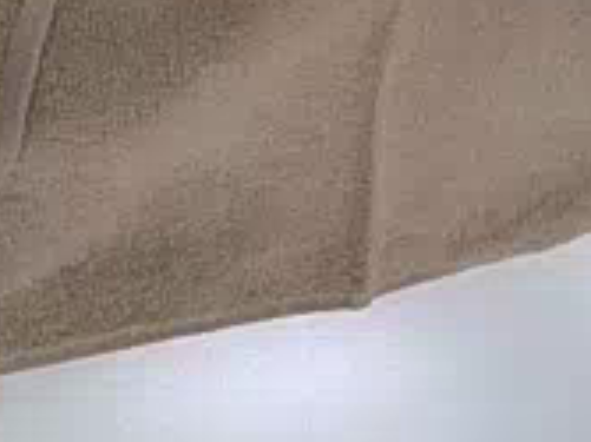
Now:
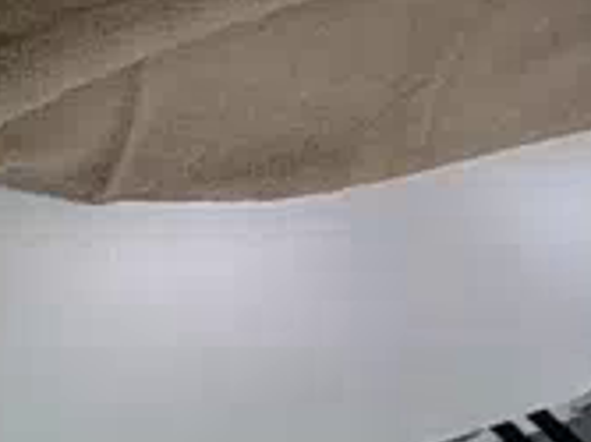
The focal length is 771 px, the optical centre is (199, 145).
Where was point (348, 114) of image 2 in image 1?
[482, 165]
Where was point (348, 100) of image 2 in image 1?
[480, 146]
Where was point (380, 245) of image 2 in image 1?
[536, 342]
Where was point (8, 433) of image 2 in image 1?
out of view
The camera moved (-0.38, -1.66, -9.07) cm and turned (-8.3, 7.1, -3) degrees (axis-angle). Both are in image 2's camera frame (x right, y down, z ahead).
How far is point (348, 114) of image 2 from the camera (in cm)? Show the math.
Match in image 1: (482, 165)
Lens distortion: small
Corrected for the turn = (482, 165) rotated by (8.3, -7.1, 3) degrees = (380, 66)
Disparity in y = 66 - 114 = -48 px
Pixels from centre = 66 - 145 = -79 px
Depth = (focal length × move down - pixels from centre × move ahead) / disparity = (771 × (-1.66) - (-79) × (-9.07)) / (-48) = (-1279.86 - 716.53) / (-48) = -1996.39 / (-48) = 41.6 cm
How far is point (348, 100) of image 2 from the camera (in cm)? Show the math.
Match in image 1: (480, 146)
Lens distortion: small
Corrected for the turn = (480, 146) rotated by (8.3, -7.1, 3) degrees = (380, 47)
Disparity in y = 47 - 100 = -53 px
Pixels from centre = 47 - 145 = -98 px
Depth = (focal length × move down - pixels from centre × move ahead) / disparity = (771 × (-1.66) - (-98) × (-9.07)) / (-53) = (-1279.86 - 888.86) / (-53) = -2168.72 / (-53) = 40.9 cm
